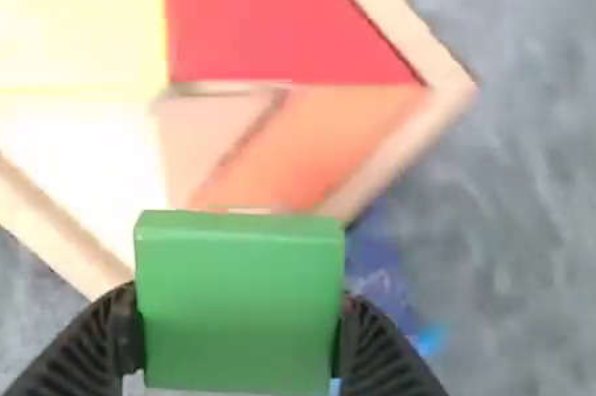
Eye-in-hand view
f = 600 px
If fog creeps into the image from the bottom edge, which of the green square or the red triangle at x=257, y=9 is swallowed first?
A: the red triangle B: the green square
B
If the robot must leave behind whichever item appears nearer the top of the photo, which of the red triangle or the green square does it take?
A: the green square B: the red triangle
A
